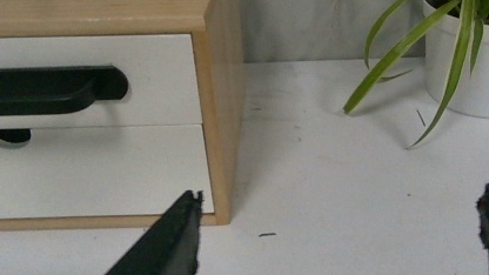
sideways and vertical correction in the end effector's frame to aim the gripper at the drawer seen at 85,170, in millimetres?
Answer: 177 left, 187 down
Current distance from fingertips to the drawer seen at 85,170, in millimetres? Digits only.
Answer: 347
